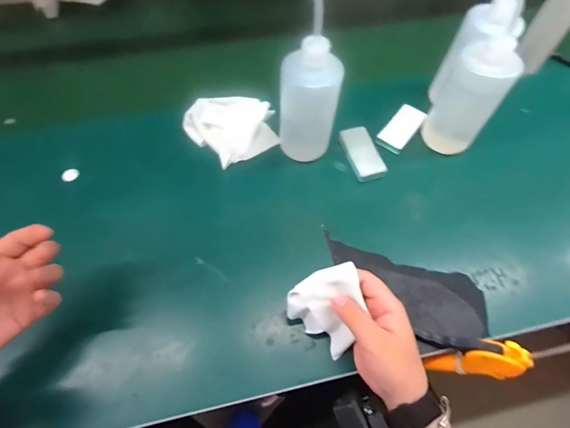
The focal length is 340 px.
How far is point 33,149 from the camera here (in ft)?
2.045

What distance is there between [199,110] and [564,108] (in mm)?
618

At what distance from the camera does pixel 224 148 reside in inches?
20.20

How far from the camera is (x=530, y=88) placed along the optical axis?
0.603 meters

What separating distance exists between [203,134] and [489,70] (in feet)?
1.288

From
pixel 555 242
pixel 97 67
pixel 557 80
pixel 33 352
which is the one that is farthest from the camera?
pixel 97 67

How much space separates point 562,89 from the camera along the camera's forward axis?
0.607 meters

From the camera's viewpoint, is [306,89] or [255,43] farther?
[255,43]

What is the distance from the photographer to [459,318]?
0.403 meters

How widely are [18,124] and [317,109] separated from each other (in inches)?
20.80

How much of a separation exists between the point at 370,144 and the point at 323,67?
15.9 centimetres

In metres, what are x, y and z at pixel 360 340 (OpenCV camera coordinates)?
(0.075, 0.125, 0.334)

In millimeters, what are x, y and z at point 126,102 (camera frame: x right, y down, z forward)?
(-407, -286, 863)

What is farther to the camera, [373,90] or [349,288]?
[373,90]

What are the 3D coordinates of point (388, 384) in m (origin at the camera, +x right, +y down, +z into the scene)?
(0.100, 0.165, 0.324)

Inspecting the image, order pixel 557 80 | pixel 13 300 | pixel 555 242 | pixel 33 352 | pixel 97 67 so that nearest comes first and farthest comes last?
pixel 13 300
pixel 33 352
pixel 555 242
pixel 557 80
pixel 97 67

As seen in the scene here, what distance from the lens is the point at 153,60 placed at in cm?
86.0

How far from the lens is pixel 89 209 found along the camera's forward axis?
1.774 ft

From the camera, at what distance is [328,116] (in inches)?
17.81

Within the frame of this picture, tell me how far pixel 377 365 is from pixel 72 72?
0.828 m

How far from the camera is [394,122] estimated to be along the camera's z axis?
53.1 cm

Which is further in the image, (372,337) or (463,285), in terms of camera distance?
(463,285)

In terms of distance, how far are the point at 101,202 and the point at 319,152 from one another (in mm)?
359
